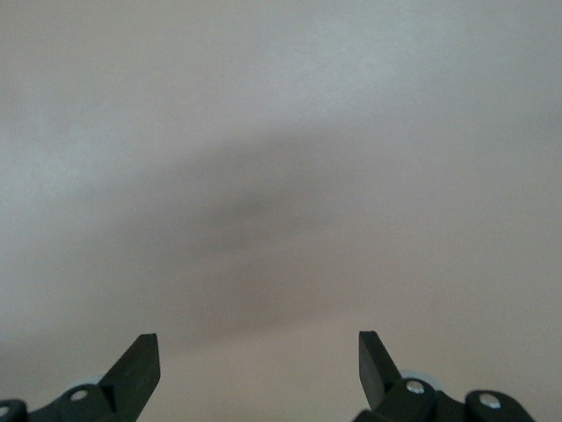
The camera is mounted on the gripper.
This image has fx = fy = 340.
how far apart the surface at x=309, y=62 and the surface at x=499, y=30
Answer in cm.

Approx. 25.2 cm.

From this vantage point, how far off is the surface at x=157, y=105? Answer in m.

Approx. 0.497 m.

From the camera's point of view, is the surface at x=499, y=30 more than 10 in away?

Yes.

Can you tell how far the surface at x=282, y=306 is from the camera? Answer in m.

Approx. 0.583 m.

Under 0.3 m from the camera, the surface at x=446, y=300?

No.

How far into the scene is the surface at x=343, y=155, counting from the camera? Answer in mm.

Approx. 503 mm.

